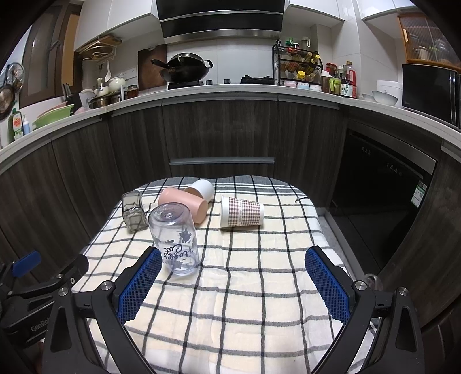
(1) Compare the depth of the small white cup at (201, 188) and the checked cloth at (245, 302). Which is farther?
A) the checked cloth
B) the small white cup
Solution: B
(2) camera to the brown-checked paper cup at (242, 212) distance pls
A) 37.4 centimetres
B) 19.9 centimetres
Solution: A
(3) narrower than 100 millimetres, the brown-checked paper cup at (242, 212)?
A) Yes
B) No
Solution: A
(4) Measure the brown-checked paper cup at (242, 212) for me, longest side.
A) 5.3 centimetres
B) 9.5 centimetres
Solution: B
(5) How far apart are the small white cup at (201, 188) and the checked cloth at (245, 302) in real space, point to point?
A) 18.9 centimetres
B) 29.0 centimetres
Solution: B
